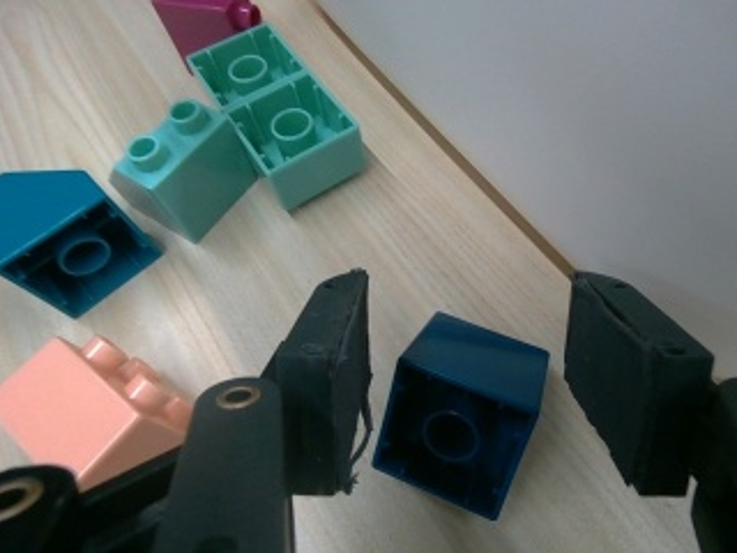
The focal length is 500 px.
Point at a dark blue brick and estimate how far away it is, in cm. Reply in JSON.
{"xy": [461, 406], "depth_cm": 11.4}
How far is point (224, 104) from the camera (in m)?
0.16
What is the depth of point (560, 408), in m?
0.13
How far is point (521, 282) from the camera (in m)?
0.15
